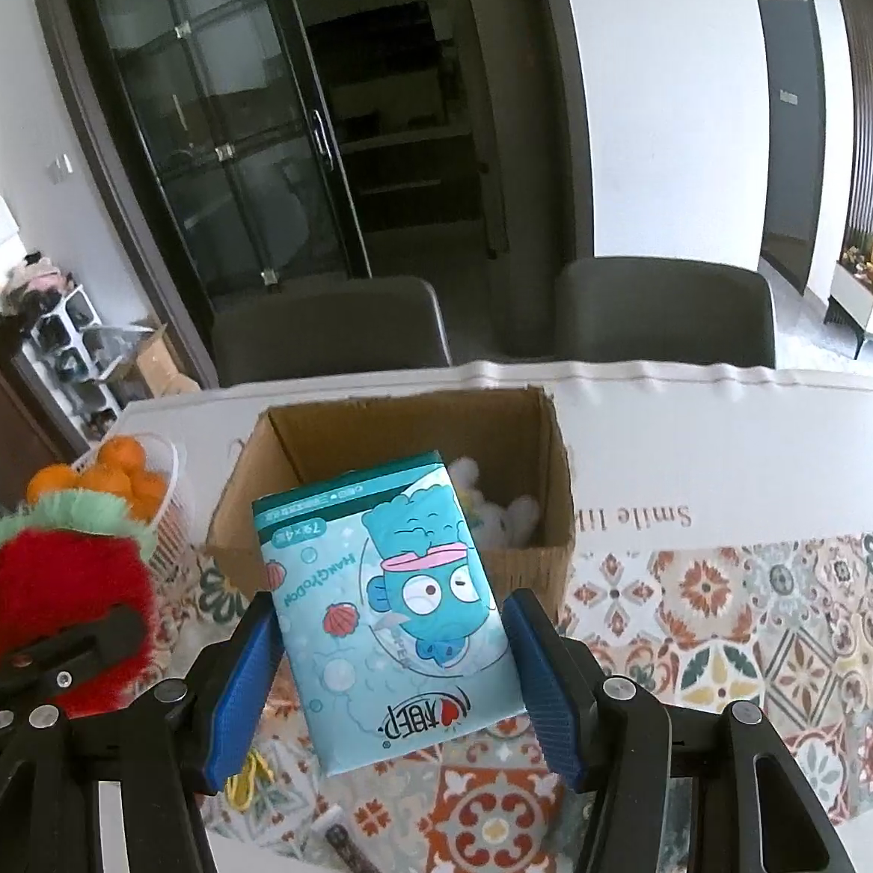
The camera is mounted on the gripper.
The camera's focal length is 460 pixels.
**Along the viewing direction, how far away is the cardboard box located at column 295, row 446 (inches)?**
15.8 in.

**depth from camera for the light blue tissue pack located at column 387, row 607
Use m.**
0.100 m.

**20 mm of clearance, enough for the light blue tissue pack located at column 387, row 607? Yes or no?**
No.

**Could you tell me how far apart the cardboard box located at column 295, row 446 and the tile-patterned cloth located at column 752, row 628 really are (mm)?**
444 mm.

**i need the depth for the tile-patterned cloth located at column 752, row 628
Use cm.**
29.7 cm.

